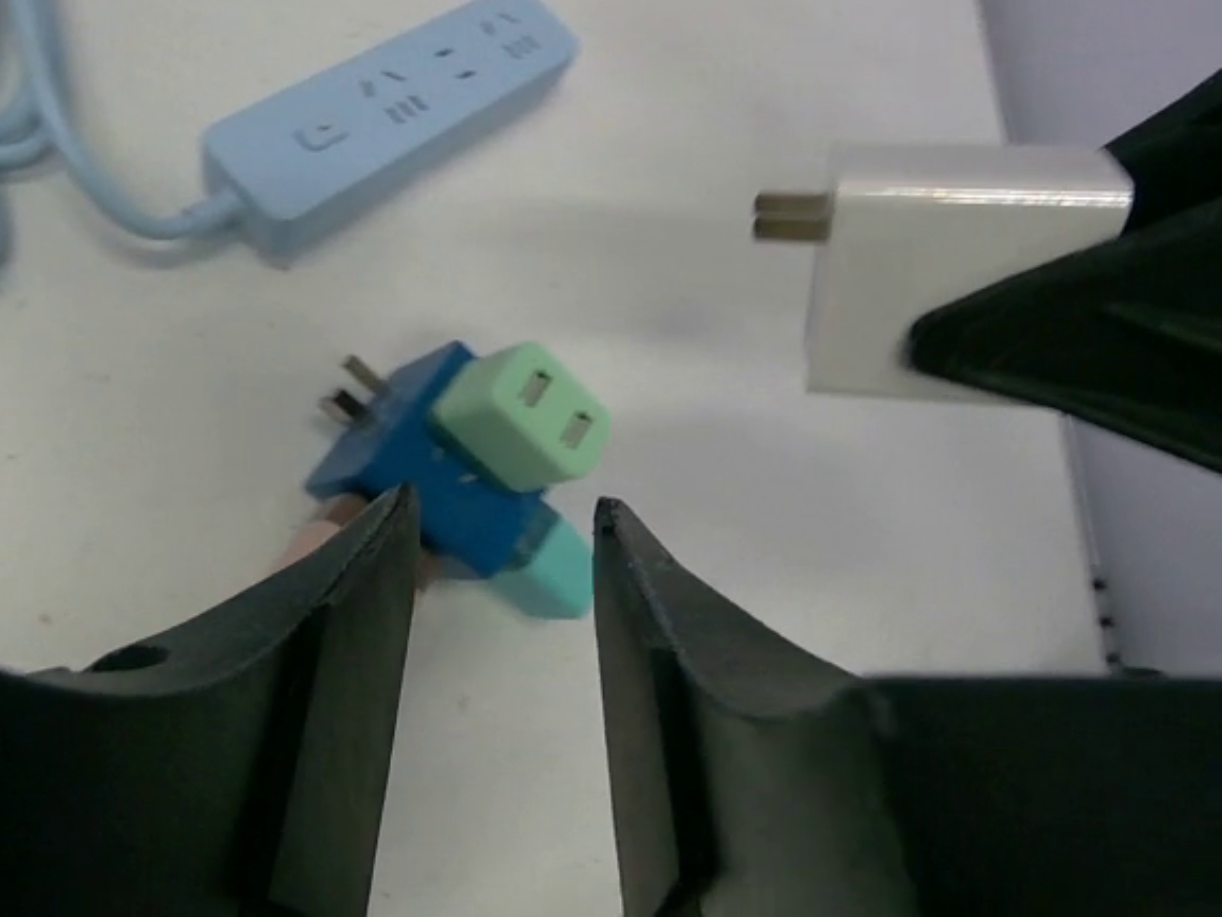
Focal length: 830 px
Trimming a strip off just one side edge, which side, left or right, would you crop to cut out the pale blue power strip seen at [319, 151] but keep the white plug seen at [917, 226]?
left

Comparing closeness to the camera, which of these claims is a mistake: the white plug is nearer or the pale blue power strip is nearer?
the pale blue power strip is nearer

To slide the pale blue power strip toward the white plug, which way should I push it, left or right, from the camera's view?
right

Assuming they are the same real size, which would fill more of this camera's frame, the white plug or the pale blue power strip?
the white plug

